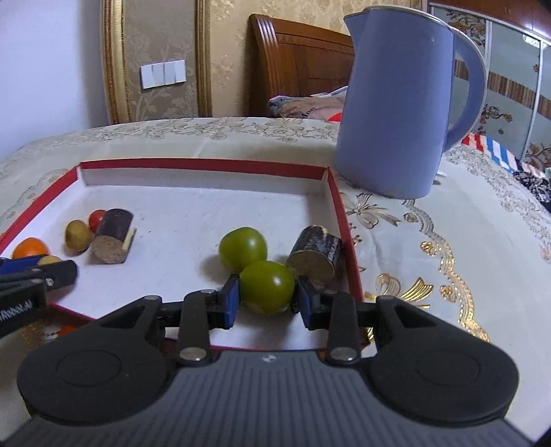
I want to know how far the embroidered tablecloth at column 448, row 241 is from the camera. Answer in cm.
22.1 cm
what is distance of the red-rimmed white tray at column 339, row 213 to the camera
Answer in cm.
20.3 cm
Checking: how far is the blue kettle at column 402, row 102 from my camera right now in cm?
23.8 cm
